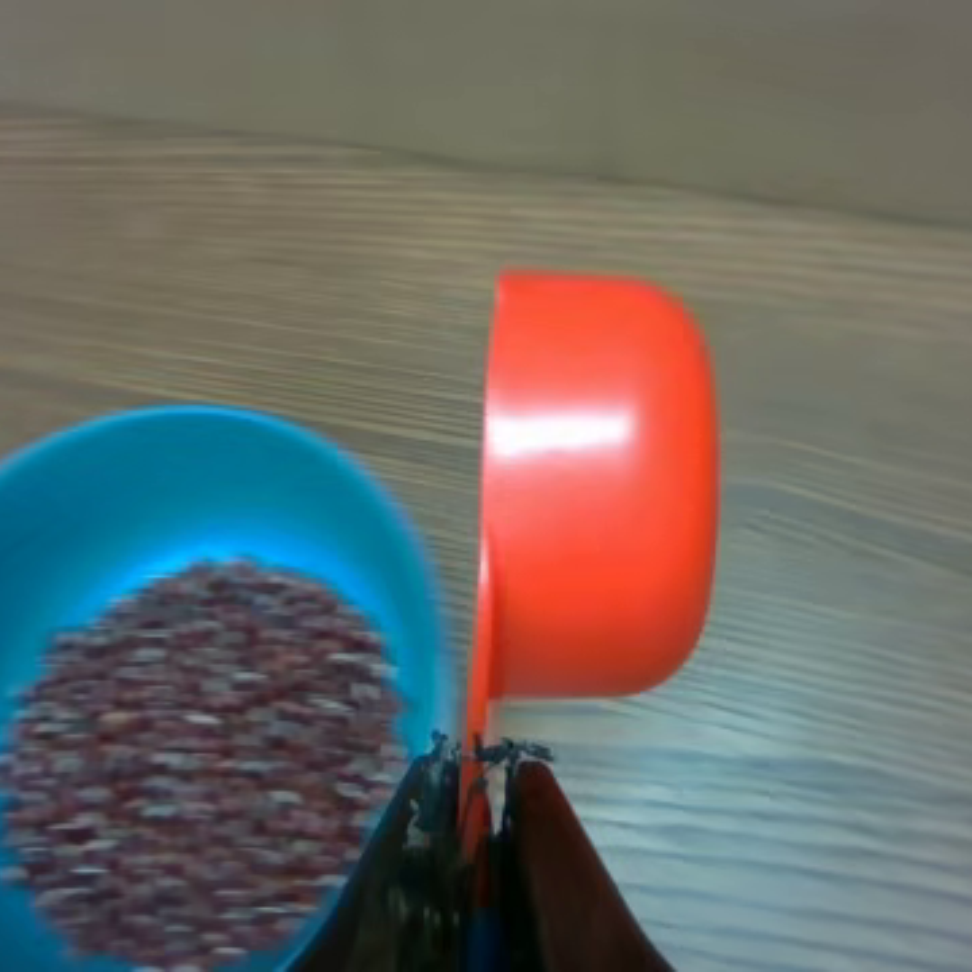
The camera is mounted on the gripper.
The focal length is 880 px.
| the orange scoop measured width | 0.028 meters |
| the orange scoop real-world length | 0.055 meters |
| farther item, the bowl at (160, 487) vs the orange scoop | the bowl |
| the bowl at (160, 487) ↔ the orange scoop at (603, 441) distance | 0.216 meters |
